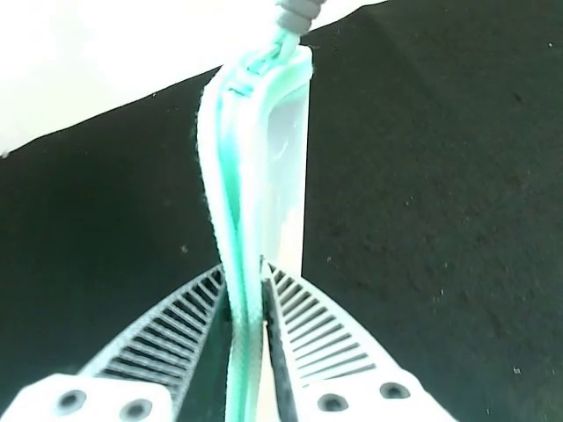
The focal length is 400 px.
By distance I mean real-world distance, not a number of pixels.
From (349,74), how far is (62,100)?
1.010ft

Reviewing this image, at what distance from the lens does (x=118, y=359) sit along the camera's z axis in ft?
0.29

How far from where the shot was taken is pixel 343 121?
399 millimetres

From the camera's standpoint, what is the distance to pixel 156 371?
87mm

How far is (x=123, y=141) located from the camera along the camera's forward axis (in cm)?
40.3

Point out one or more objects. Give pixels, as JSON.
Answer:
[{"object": "grey bead", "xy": [297, 13]}]

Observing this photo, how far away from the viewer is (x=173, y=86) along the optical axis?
0.43m

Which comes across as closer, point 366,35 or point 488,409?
point 488,409

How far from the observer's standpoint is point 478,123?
0.39 m

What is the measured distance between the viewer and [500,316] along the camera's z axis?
0.32 m

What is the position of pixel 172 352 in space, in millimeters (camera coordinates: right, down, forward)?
(-23, 34, 92)

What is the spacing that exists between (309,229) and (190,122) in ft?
0.55

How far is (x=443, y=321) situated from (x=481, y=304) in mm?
35

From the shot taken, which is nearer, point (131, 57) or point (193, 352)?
point (193, 352)

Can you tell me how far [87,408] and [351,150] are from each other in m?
0.34

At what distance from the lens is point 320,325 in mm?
101

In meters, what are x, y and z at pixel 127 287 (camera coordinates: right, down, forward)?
(-0.123, 0.069, 0.339)
